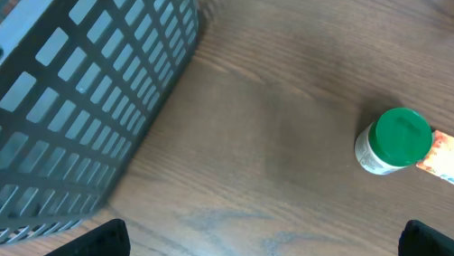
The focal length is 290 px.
<question>left or right of the jaws: the jar
Options: left | right</question>
<answer>right</answer>
<question>What forward advance puts the fingertips level with the jar?
Options: 22.0 centimeters | 11.2 centimeters</question>
<answer>22.0 centimeters</answer>
